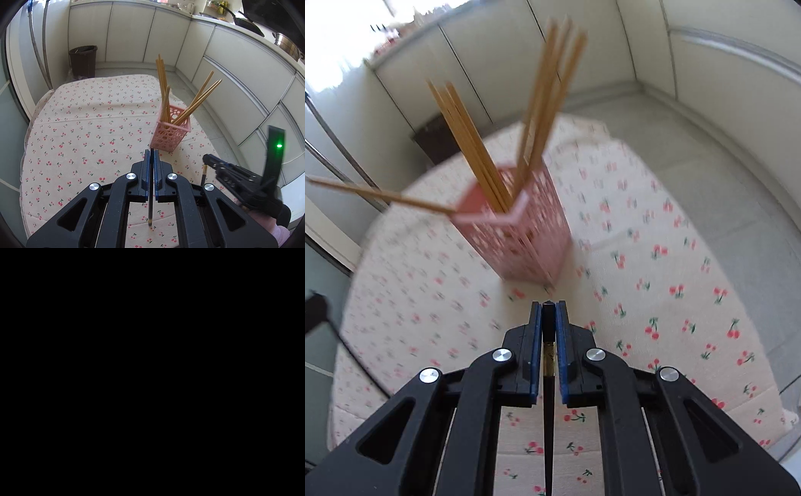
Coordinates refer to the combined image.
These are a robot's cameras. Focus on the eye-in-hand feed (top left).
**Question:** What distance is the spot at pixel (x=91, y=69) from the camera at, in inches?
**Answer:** roughly 32.1 inches

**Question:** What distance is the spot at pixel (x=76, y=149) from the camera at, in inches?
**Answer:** roughly 10.1 inches

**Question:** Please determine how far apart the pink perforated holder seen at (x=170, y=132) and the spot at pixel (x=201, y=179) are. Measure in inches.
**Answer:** roughly 6.4 inches

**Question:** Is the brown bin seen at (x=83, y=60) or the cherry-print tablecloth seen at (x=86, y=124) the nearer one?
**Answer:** the cherry-print tablecloth

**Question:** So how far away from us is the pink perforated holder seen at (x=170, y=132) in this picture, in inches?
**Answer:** roughly 10.3 inches

